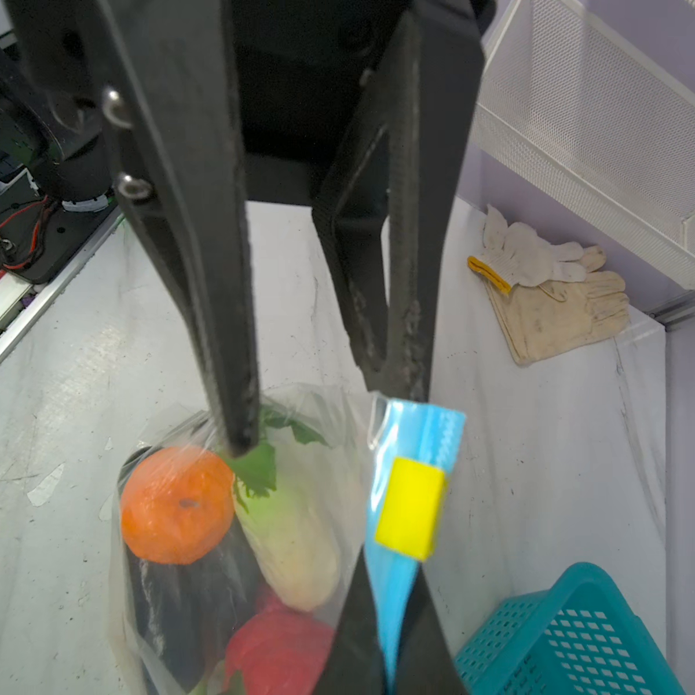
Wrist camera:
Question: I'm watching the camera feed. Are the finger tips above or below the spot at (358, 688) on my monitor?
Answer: above

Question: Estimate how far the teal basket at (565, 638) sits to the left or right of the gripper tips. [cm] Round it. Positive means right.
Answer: +17

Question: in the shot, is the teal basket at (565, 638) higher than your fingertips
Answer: no

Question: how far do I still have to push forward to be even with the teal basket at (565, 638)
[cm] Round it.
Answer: 14

